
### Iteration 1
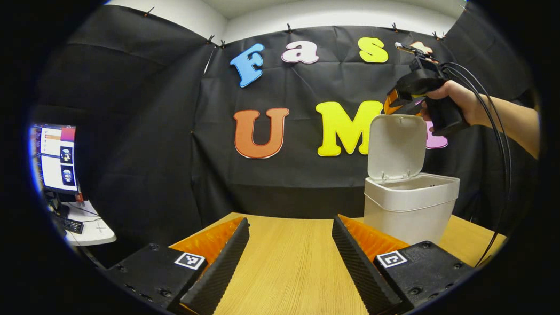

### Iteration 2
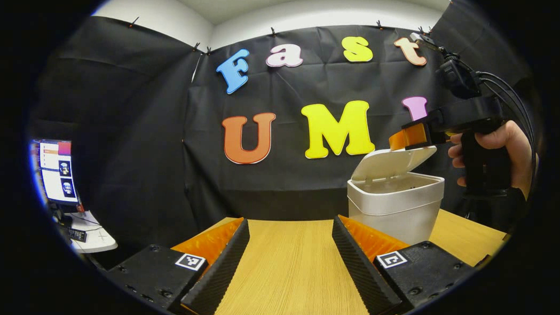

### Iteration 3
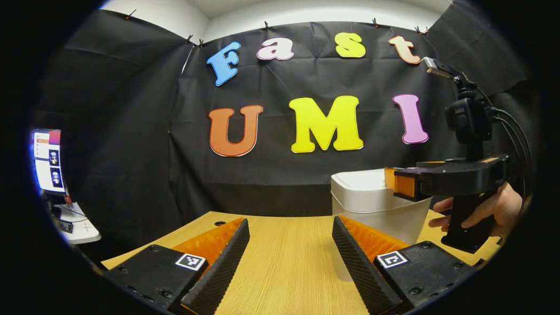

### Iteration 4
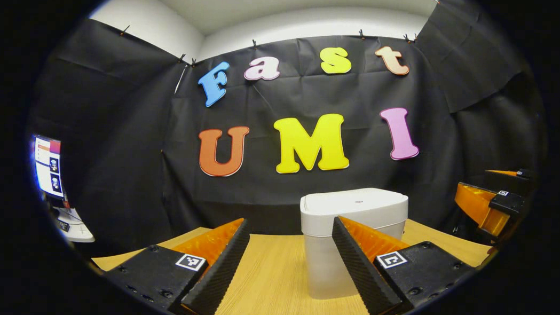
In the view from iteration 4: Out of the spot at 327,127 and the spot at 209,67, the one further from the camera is the spot at 209,67.
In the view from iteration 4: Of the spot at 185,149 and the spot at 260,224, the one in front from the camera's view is the spot at 260,224.
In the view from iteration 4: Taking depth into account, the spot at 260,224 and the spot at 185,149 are 59.5 centimeters apart.
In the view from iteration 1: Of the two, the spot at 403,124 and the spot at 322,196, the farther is the spot at 322,196.
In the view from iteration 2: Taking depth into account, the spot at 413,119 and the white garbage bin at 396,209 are 68.1 centimeters apart.
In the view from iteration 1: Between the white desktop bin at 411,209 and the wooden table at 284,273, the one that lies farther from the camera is the wooden table.
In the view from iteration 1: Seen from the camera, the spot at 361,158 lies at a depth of 71.6 centimeters.
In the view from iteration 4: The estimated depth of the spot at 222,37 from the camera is 118.4 centimeters.
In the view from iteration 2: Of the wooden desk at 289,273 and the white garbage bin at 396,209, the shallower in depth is the white garbage bin.
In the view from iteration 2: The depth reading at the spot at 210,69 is 89.9 centimeters.
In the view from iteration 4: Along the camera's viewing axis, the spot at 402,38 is 67.9 centimeters out.
